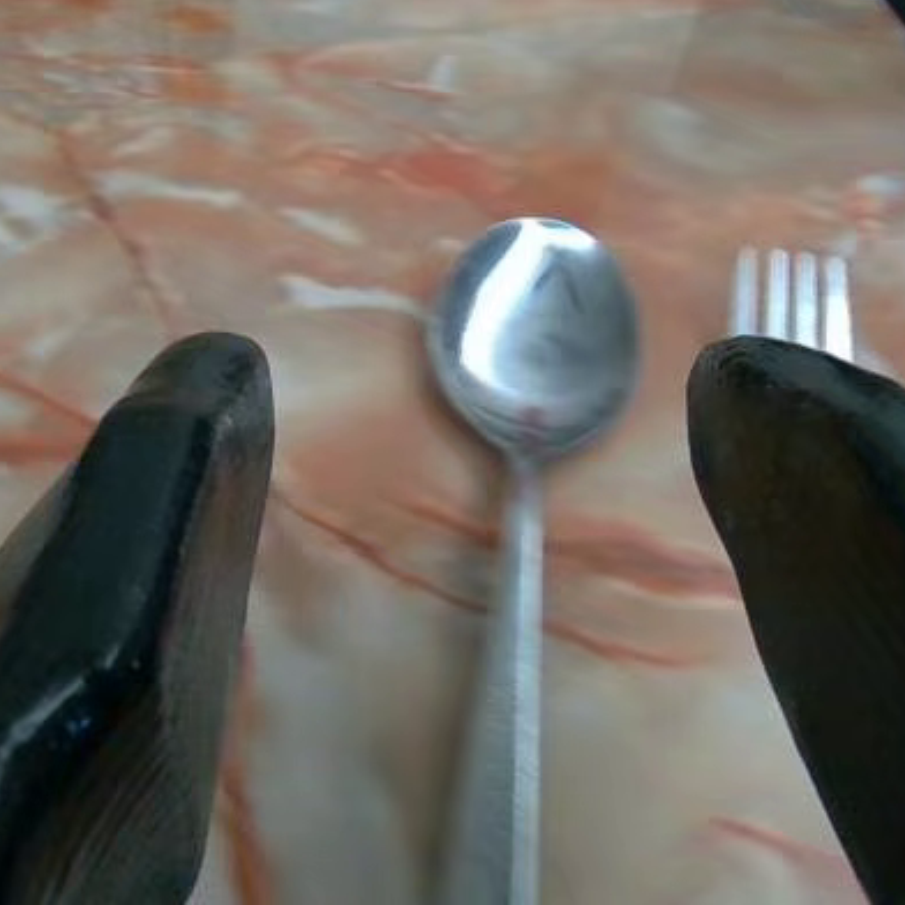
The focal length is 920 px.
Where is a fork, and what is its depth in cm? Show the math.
Pixel: (790, 301)
Opposite edges: (734, 293), (850, 309)
Span in the image = √((850 - 734)² + (309 - 293)²) = 117 px
Actual span ≈ 2.6 cm
Distance = focal length × actual span / span in the image = 920 × 2.6 / 117 = 20.4 cm
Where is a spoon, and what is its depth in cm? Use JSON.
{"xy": [532, 354], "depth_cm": 16.8}
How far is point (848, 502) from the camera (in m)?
0.072
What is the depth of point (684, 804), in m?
0.110
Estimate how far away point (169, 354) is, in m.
0.098
